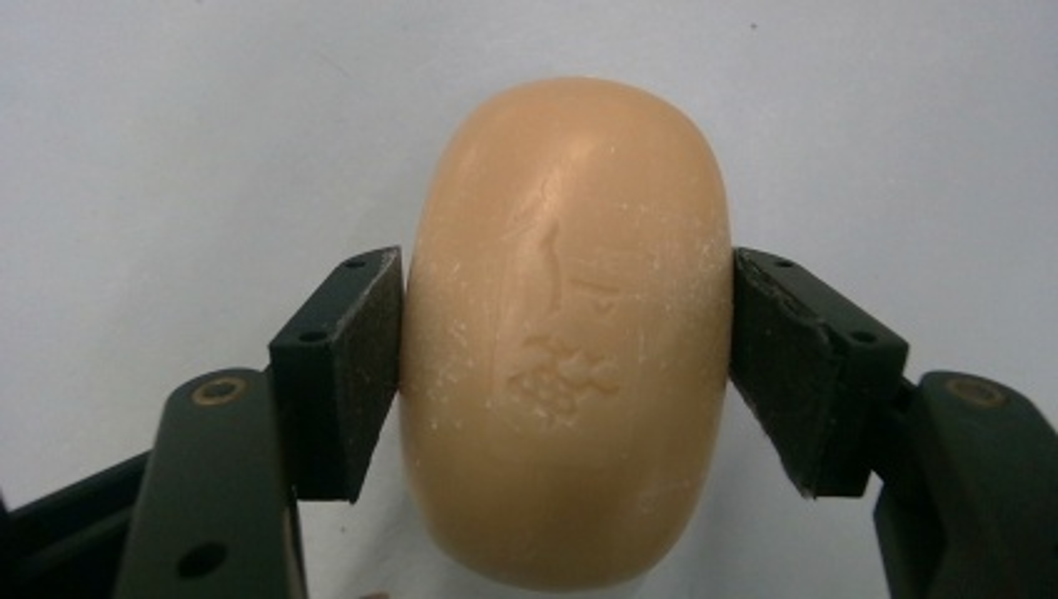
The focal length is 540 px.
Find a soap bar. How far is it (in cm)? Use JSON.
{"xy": [562, 348], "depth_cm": 7.8}
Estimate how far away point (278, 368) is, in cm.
7.0
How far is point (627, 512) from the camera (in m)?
0.082
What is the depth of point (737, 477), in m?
0.124
